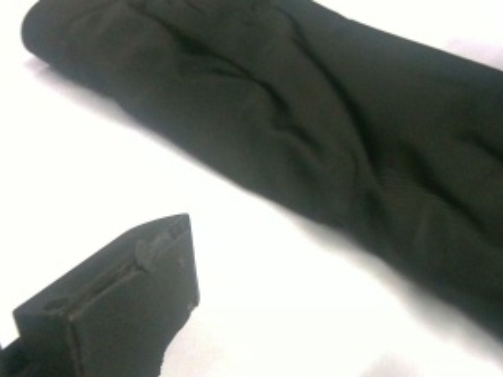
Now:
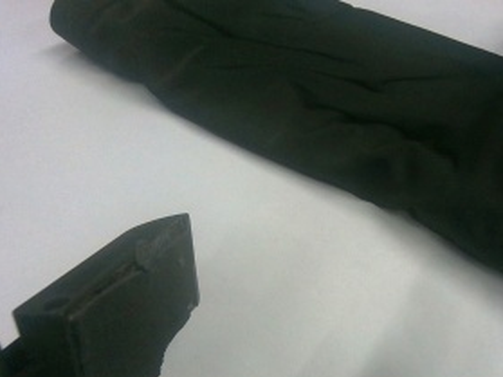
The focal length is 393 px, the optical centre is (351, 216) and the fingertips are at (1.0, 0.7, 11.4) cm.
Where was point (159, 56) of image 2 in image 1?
[132, 69]
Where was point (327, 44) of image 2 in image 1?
[310, 56]
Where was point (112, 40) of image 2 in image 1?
[82, 54]
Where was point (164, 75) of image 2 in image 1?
[135, 89]
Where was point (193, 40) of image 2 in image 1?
[169, 52]
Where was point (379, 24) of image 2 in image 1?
[366, 36]
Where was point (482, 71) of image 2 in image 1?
[474, 90]
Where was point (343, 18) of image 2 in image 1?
[329, 30]
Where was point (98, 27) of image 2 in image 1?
[68, 41]
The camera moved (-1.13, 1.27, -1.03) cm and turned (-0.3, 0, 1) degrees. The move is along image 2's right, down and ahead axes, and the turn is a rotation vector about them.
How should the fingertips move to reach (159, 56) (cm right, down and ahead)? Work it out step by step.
In image 1: (132, 69)
Lens distortion: small
Corrected for the turn = (132, 69) rotated by (0.3, 0, -1) degrees = (129, 71)
Disparity in x = 129 − 159 = -30 px
Pixels from centre = 129 − 351 = -222 px
Depth = (focal length × move right − pixels from centre × move ahead) / disparity = (393 × (-1.13) − (-222) × (-1.03)) / (-30) = (-444.09 − 228.66) / (-30) = -672.75 / (-30) = 22.4 cm
Right of the camera ≈ -11.1 cm
Down from the camera ≈ -9.2 cm
From the fingertips = (right, down, depth) − fingertips = (-11.1, -9.2, 22.4) − (1.0, 0.7, 11.4) = (-12.1, -9.9, 11.0) cm
Between the fingers? no
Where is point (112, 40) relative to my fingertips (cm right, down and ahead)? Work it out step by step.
In image 1: (82, 54)
Lens distortion: small
Corrected for the turn = (82, 54) rotated by (0.3, 0, -1) degrees = (79, 56)
Disparity in x = 79 − 112 = -33 px
Pixels from centre = 79 − 351 = -272 px
Depth = (focal length × move right − pixels from centre × move ahead) / disparity = (393 × (-1.13) − (-272) × (-1.03)) / (-33) = (-444.09 − 280.16) / (-33) = -724.25 / (-33) = 21.9 cm
Right of the camera ≈ -13.5 cm
Down from the camera ≈ -10.0 cm
From the fingertips = (right, down, depth) − fingertips = (-13.5, -10.0, 21.9) − (1.0, 0.7, 11.4) = (-14.5, -10.7, 10.5) cm
Between the fingers? no
